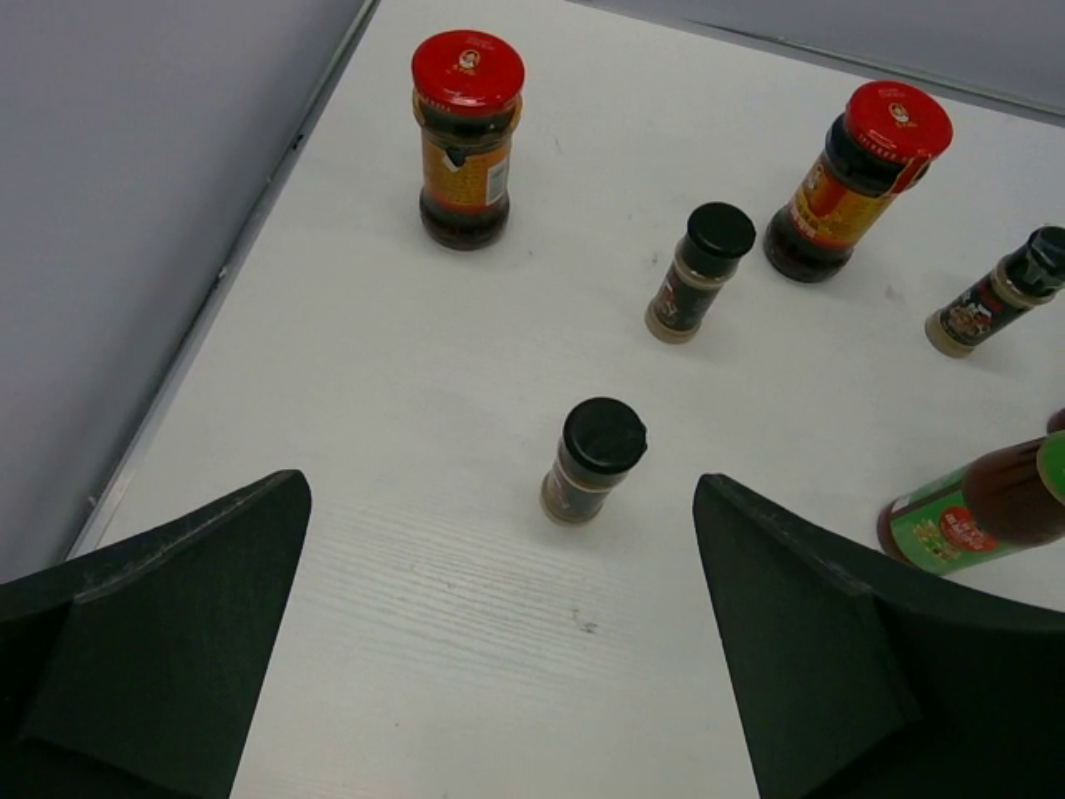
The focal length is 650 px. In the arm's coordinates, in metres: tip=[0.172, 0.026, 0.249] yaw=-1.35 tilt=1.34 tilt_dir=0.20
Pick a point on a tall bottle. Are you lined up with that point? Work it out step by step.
Tall bottle: pixel (992, 508)
Spot straight below the gripper: (470, 627)
Offset right in the image ≈ 0.265 m
Offset up in the image ≈ 0.051 m
Image right, in the arm's axes = (cos(yaw), sin(yaw)) = (cos(-1.35), sin(-1.35)) = (0.219, -0.976)
Image up, in the arm's axes = (-sin(yaw), cos(yaw)) = (0.976, 0.219)
Move = offset right × image right + offset up × image up = 0.265 × (0.219, -0.976) + 0.051 × (0.976, 0.219) = (0.108, -0.247) m
Target = tip + move = (0.172, 0.026) + (0.108, -0.247) = (0.280, -0.221) m
Distance to move = √(0.108² + (-0.247)²) = 0.270 m
Lined up (within 0.02 m)? 0.270 ≥ 0.02, so no
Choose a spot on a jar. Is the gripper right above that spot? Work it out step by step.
Jar: pixel (882, 145)
Spot straight below the gripper: (470, 627)
Offset right in the image ≈ 0.230 m
Offset up in the image ≈ 0.261 m
Image right, in the arm's axes = (cos(yaw), sin(yaw)) = (cos(-1.35), sin(-1.35)) = (0.219, -0.976)
Image up, in the arm's axes = (-sin(yaw), cos(yaw)) = (0.976, 0.219)
Move = offset right × image right + offset up × image up = 0.230 × (0.219, -0.976) + 0.261 × (0.976, 0.219) = (0.305, -0.167) m
Target = tip + move = (0.172, 0.026) + (0.305, -0.167) = (0.477, -0.141) m
Distance to move = √(0.305² + (-0.167)²) = 0.348 m
Lined up (within 0.02 m)? 0.348 ≥ 0.02, so no
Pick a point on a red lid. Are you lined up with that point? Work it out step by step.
Red lid: pixel (468, 70)
Spot straight below the gripper: (470, 627)
Offset right in the image ≈ -0.018 m
Offset up in the image ≈ 0.288 m
Image right, in the arm's axes = (cos(yaw), sin(yaw)) = (cos(-1.35), sin(-1.35)) = (0.219, -0.976)
Image up, in the arm's axes = (-sin(yaw), cos(yaw)) = (0.976, 0.219)
Move = offset right × image right + offset up × image up = -0.018 × (0.219, -0.976) + 0.288 × (0.976, 0.219) = (0.277, 0.081) m
Target = tip + move = (0.172, 0.026) + (0.277, 0.081) = (0.449, 0.107) m
Distance to move = √(0.277² + 0.081²) = 0.289 m
Lined up (within 0.02 m)? 0.289 ≥ 0.02, so no
